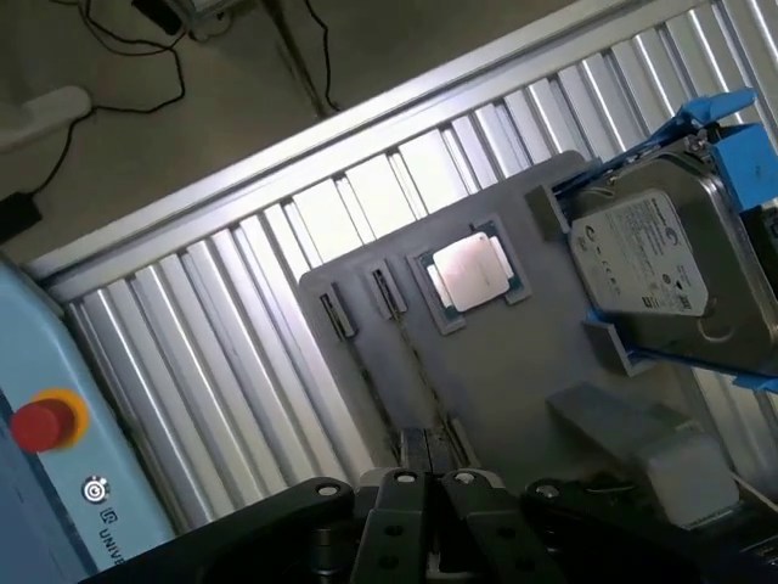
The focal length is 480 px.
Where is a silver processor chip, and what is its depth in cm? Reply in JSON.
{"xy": [473, 271], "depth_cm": 30.4}
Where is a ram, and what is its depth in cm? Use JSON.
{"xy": [392, 347], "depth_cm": 31.9}
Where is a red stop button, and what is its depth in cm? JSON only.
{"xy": [43, 421], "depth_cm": 26.9}
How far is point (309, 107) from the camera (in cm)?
116.1
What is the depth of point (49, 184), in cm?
118.5
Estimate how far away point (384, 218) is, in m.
0.325
